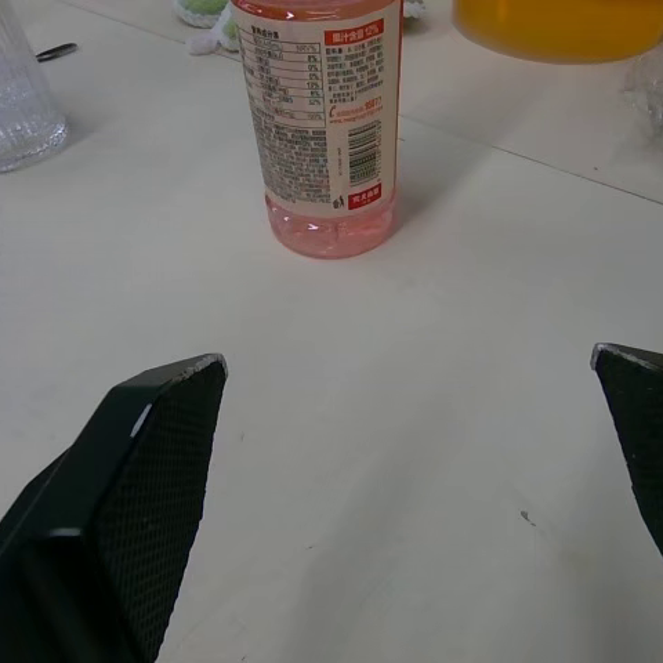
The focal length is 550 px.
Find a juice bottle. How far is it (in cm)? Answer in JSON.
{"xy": [319, 123], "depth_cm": 20.2}
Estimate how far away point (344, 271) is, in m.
0.25
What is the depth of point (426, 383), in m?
0.21
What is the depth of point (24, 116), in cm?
29.8
